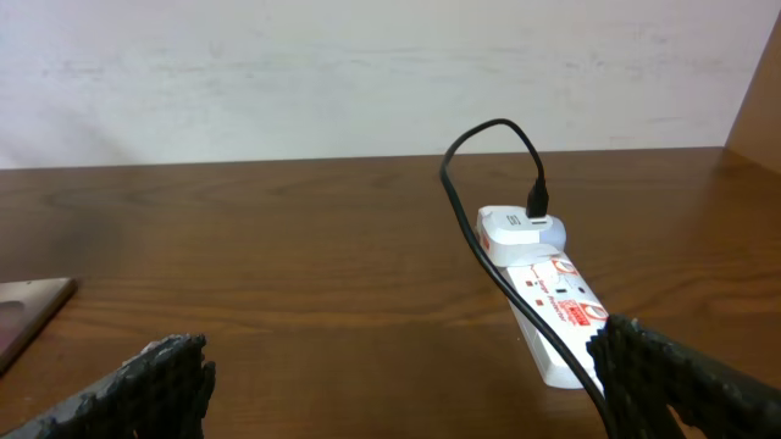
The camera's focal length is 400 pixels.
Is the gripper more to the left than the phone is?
Nope.
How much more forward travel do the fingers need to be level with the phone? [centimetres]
Around 20.9 cm.
